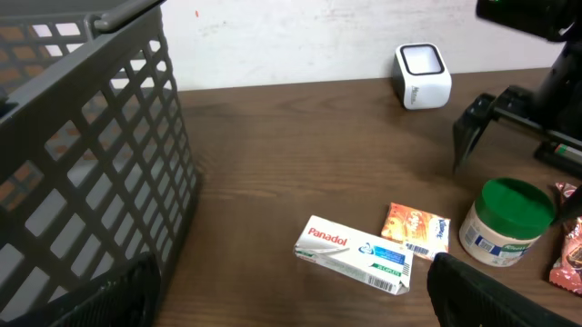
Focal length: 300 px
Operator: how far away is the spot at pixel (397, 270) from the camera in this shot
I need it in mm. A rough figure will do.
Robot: 316 millimeters
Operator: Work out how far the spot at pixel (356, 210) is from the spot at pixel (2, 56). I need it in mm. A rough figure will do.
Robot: 475 millimeters
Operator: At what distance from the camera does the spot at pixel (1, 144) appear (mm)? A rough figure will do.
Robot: 124 millimeters
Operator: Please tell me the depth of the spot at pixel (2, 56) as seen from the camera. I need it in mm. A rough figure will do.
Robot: 346 millimeters
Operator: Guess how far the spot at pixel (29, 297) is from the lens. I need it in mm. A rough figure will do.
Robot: 158 millimeters
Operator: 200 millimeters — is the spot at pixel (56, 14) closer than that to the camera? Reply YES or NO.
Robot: NO
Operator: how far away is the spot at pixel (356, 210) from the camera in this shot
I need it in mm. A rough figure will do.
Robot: 407 millimeters
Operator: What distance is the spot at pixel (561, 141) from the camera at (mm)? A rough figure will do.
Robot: 234 millimeters
